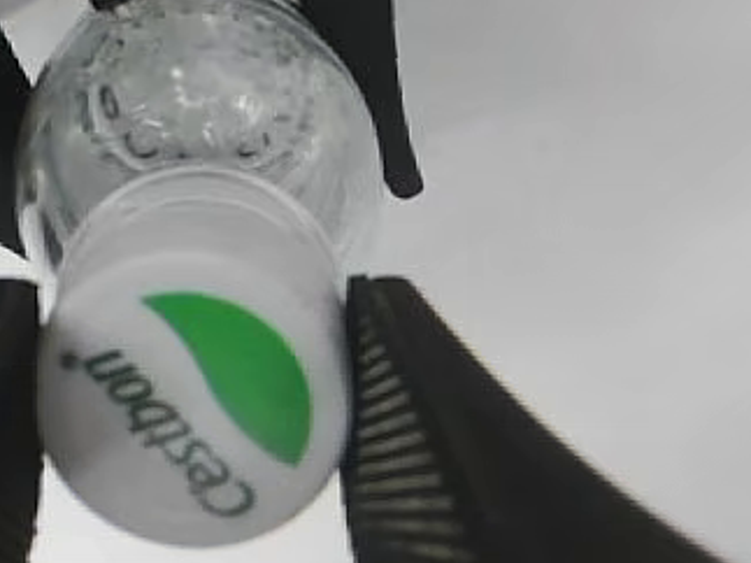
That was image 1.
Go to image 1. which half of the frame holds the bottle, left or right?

Left

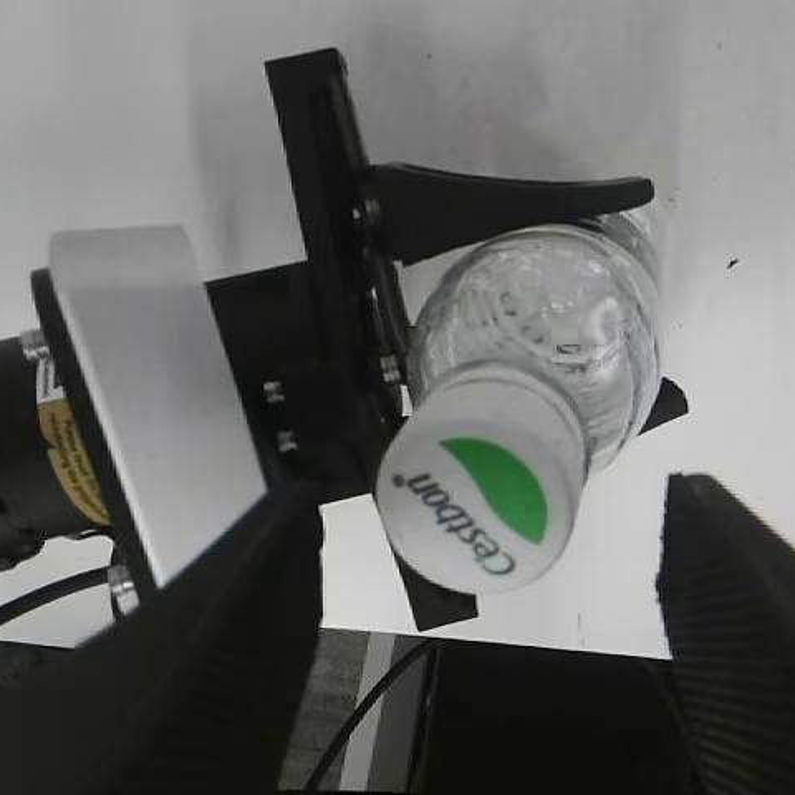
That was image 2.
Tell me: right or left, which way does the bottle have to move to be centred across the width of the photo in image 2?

Left

